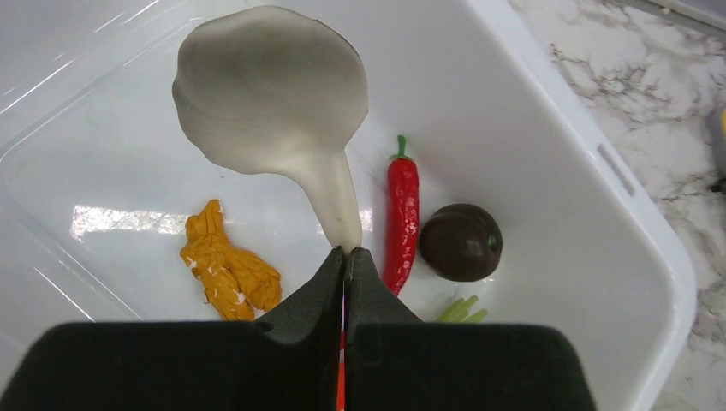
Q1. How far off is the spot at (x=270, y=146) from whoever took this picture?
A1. Looks like 12.2 cm.

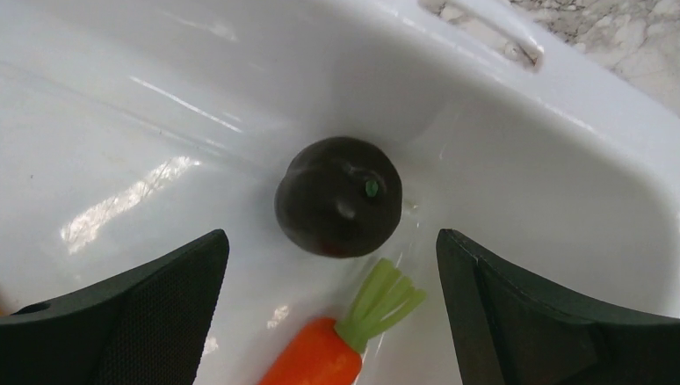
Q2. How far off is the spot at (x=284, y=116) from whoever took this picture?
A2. Looks like 22.4 cm.

